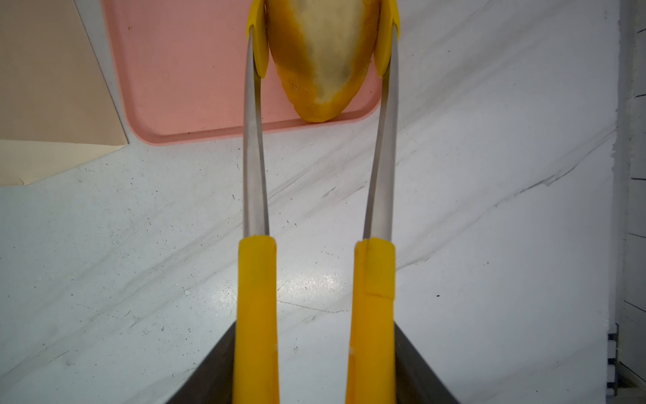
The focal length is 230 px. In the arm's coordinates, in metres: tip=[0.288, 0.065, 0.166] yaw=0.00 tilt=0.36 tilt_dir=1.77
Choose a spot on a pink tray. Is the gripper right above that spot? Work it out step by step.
Pink tray: pixel (185, 69)
Where the gripper would land: (325, 234)
Offset right in the picture ≈ -0.146 m
Offset up in the picture ≈ 0.160 m
Picture right, in the arm's axes = (cos(yaw), sin(yaw)) = (cos(0.00), sin(0.00)) = (1.000, 0.000)
Picture up, in the arm's axes = (-sin(yaw), cos(yaw)) = (0.000, 1.000)
Move = offset right × picture right + offset up × picture up = -0.146 × (1.000, 0.000) + 0.160 × (0.000, 1.000) = (-0.146, 0.160) m
Goal = tip + move = (0.288, 0.065) + (-0.146, 0.160) = (0.142, 0.225) m
Distance to move = √((-0.146)² + 0.160²) = 0.217 m
Lined up (within 0.02 m)? 0.217 ≥ 0.02, so no
